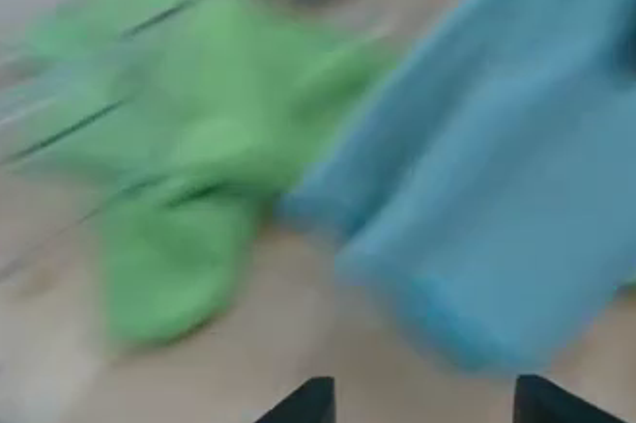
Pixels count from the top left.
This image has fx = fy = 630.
Input: Left or right: which lateral move takes the gripper away from the cloth @ 256,78?
[1] right
[2] left
Output: 1
Input: gripper goes 50 cm forward, fingertips short of the cloth @ 256,78?
[1] No
[2] Yes
Output: 1
